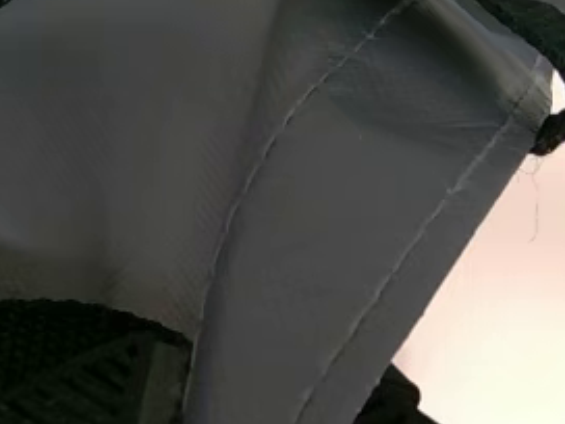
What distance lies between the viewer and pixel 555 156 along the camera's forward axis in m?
0.507

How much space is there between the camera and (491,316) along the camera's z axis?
44.3 cm

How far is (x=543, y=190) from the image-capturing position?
0.493m

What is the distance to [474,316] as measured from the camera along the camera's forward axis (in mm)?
438

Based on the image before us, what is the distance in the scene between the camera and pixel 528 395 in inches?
17.17

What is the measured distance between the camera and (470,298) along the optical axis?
1.450 ft
